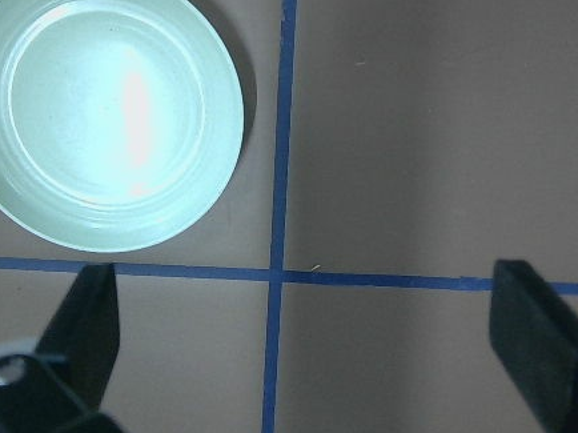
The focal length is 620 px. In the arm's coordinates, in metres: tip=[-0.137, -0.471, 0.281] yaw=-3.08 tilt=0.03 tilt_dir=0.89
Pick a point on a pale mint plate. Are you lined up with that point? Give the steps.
Pale mint plate: at (99, 105)
Where the gripper would land: (292, 89)
Offset right in the image ~ -0.134 m
Offset up in the image ~ -0.009 m
Image right, in the arm's axes = (cos(yaw), sin(yaw)) = (cos(-3.08), sin(-3.08)) = (-0.998, -0.062)
Image up, in the arm's axes = (-sin(yaw), cos(yaw)) = (0.062, -0.998)
Move = offset right * image right + offset up * image up = -0.134 * (-0.998, -0.062) + (-0.009) * (0.062, -0.998) = (0.133, 0.017) m
Target = tip + move = (-0.137, -0.471) + (0.133, 0.017) = (-0.004, -0.454) m
Length of the move = sqrt(0.133**2 + 0.017**2) = 0.134 m
Lined up (within 0.02 m)? 0.134 >= 0.02, so no
